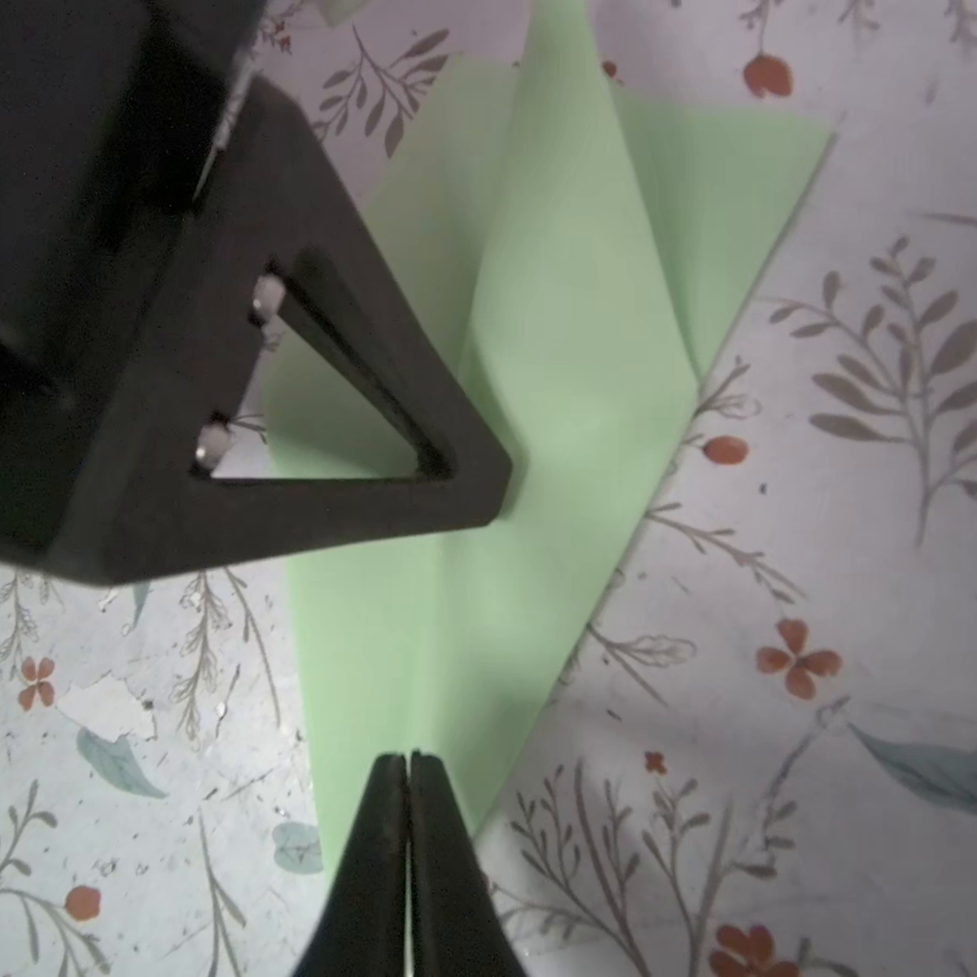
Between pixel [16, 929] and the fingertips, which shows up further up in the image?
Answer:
The fingertips.
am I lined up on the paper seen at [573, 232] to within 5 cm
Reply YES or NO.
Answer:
NO
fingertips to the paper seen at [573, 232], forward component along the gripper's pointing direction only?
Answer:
About 6.5 cm.
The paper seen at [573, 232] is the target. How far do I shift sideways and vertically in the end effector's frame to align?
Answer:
3.7 cm right; 7.8 cm up.
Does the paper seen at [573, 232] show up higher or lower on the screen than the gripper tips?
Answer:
Higher.
